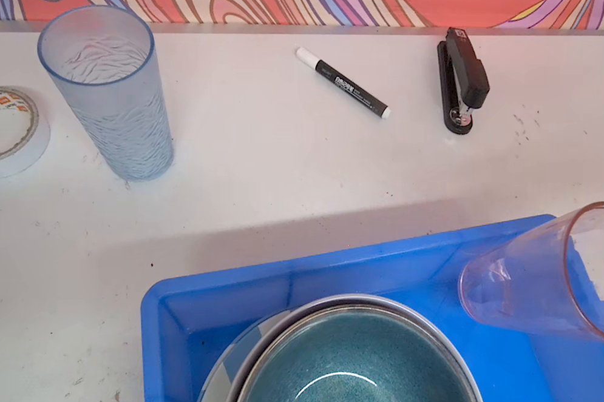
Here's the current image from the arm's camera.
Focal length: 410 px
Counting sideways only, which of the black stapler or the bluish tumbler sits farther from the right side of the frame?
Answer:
The bluish tumbler
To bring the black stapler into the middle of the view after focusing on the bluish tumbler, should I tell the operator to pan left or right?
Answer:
Right
